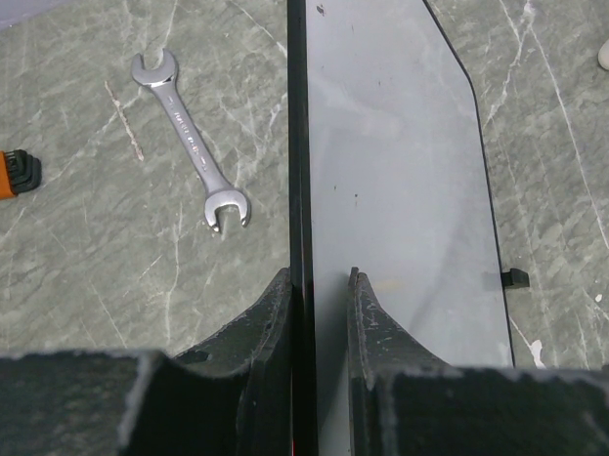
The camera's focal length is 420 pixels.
What's the camera depth reading for the steel wrench at (191, 141)?
(A) 43.9 cm
(B) 22.0 cm
Answer: (A)
Please compute the straight-line distance between the surface at (204, 43) and the surface at (597, 143).
(A) 73.7 cm
(B) 43.5 cm
Answer: (B)
So how far away from us is the surface at (597, 143) in this picture?
(A) 41.2 cm
(B) 64.2 cm
Answer: (A)
At what distance from the camera does the surface at (143, 192) appear?
(A) 11.7 cm
(B) 6.1 cm
(C) 22.4 cm
(D) 43.0 cm
Answer: (D)
Quick one: the surface at (438, 66) nearer the lens than the surface at (179, 68)?
(A) Yes
(B) No
Answer: (A)
Which is nearer to us in this shot, the surface at (204, 43) or the surface at (113, 384)?
(A) the surface at (113, 384)
(B) the surface at (204, 43)
Answer: (A)
